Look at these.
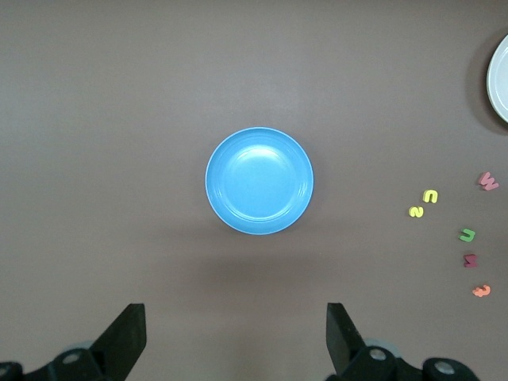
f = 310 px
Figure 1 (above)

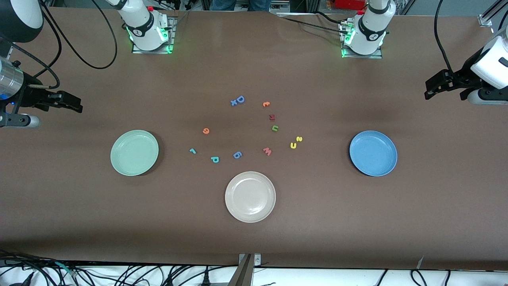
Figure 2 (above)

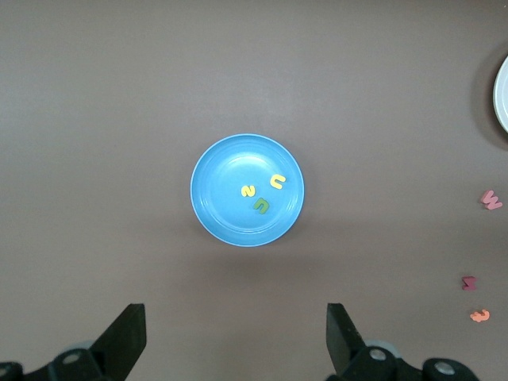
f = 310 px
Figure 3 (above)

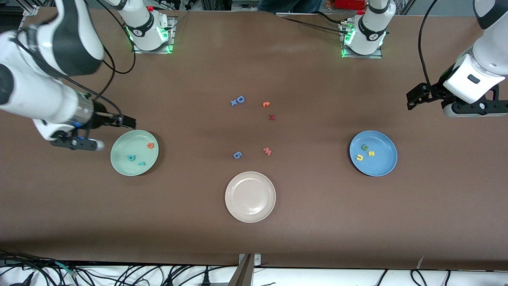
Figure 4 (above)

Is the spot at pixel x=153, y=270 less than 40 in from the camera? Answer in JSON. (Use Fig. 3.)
{"value": true}
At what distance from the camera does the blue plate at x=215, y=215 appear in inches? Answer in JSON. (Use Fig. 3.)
{"value_in": 21.8}
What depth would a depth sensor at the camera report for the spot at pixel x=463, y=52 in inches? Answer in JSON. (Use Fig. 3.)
{"value_in": 20.4}
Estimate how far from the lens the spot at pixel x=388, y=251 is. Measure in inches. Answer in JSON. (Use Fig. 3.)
{"value_in": 22.2}
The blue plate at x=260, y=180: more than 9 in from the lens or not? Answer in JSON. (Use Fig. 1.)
{"value": true}
